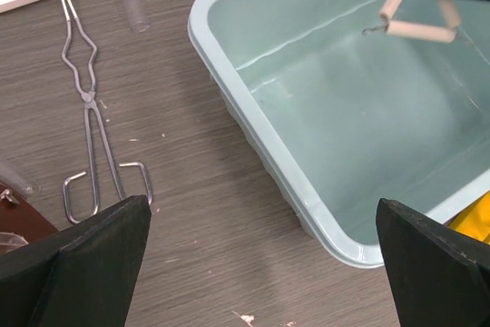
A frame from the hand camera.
gripper approach distance the tub @ x=284, y=174 = 62 millimetres.
lateral gap from the gripper to the tub @ x=284, y=174 = Right by 13 millimetres.
